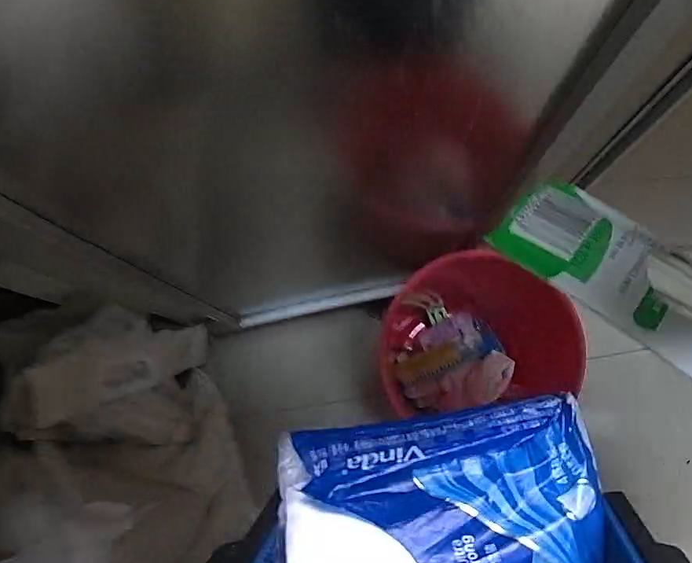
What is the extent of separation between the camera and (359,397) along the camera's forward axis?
2.372 ft

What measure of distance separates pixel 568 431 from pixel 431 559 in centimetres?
4.1

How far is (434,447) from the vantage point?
0.302ft

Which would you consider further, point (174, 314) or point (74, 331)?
point (174, 314)

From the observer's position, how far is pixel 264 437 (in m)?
0.72

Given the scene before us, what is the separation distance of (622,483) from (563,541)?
762mm

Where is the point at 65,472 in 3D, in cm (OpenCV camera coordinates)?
(-27.0, 15.8, 36.8)

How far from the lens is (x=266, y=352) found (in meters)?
0.74

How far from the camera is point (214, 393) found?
621 mm

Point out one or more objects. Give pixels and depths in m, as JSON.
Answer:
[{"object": "round red bin", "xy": [540, 321], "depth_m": 0.494}]

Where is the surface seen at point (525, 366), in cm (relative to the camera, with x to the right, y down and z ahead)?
(21.0, 9.7, 52.9)

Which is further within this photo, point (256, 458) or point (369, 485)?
point (256, 458)

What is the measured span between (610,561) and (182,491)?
22.72 inches

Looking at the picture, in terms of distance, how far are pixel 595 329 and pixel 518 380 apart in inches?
10.42

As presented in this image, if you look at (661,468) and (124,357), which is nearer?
(124,357)

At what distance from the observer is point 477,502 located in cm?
8.4

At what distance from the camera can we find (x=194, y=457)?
0.58 m

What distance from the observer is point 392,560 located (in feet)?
0.25
